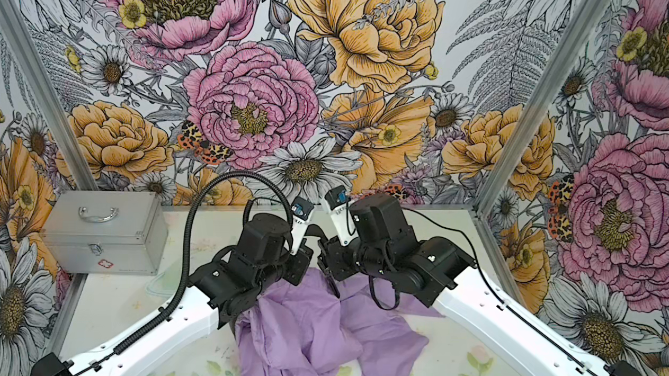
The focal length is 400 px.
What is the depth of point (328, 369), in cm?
86.9
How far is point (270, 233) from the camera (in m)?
0.566
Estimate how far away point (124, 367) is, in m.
0.452
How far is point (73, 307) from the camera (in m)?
1.021
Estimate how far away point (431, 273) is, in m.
0.497
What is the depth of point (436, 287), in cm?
49.7
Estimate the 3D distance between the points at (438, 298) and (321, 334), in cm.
37.8
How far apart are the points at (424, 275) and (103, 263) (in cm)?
83.1
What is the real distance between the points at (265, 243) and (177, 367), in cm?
49.9
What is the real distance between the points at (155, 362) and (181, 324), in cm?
5.3
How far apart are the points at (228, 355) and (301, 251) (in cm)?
38.5
